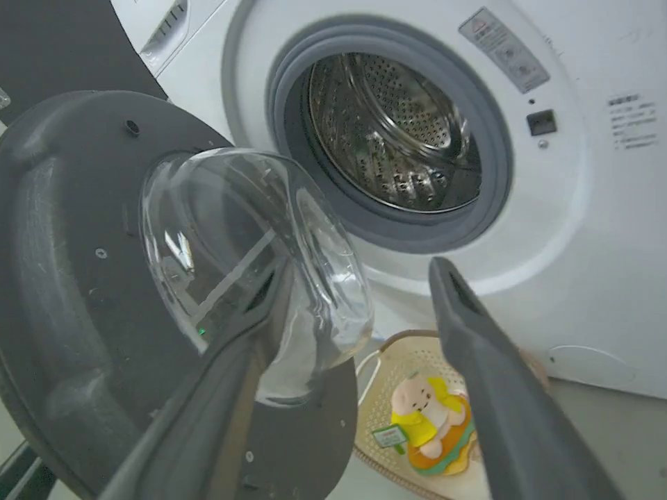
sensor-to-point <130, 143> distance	29.7 centimetres.
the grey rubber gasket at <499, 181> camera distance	35.8 centimetres.
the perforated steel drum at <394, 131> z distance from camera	80.9 centimetres.
